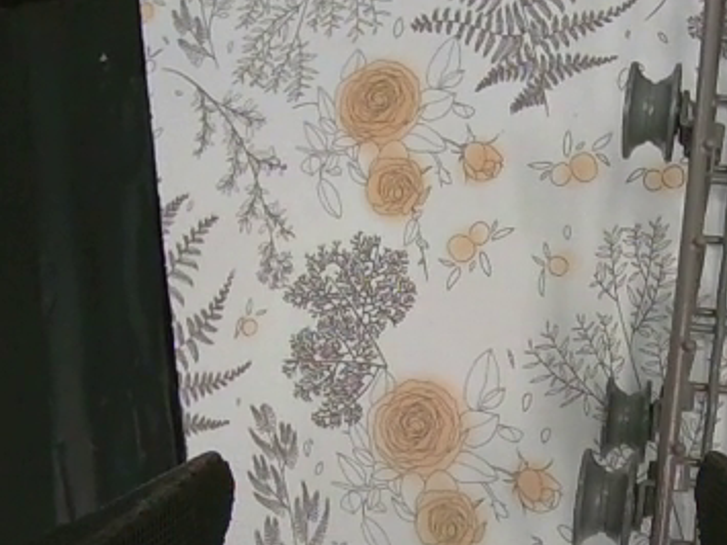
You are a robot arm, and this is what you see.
In terms of depth, which comes first from the camera: pixel (21, 107) or pixel (488, 304)?
Answer:
pixel (488, 304)
If I'm looking through this camera, how far away is pixel (123, 271), in centimetres?
Answer:
40.0 centimeters
How far away from the viewer does pixel (631, 128) sit, in centimetres?
Answer:
24.2 centimeters
Work out whether pixel (74, 72) or pixel (580, 320) is the more distant one.
Answer:
pixel (74, 72)
